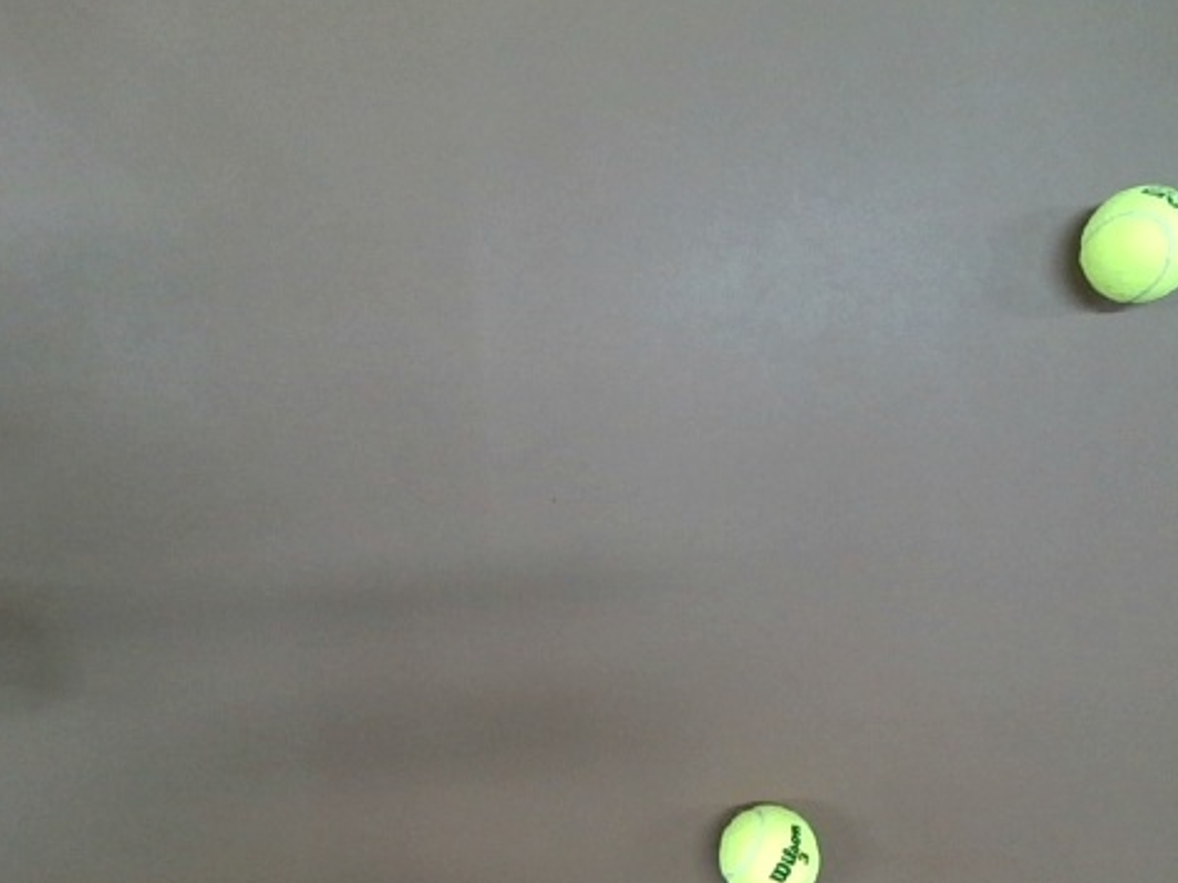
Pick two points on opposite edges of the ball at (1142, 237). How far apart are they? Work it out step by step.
Physical size: about 6.4 cm
Opposite edges: (1142, 187), (1142, 301)
Apparent size = 301 - 187 = 114 px
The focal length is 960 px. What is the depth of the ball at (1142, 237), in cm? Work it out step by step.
Depth = focal length * physical size / apparent size = 960 * 6.4 / 114 = 53.9 cm
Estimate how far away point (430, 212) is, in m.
0.61
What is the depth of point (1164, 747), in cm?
67.0
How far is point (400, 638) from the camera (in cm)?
66.9
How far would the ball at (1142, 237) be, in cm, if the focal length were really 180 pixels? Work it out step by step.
Depth = focal length * physical size / apparent size = 180 * 6.4 / 114 = 10.1 cm
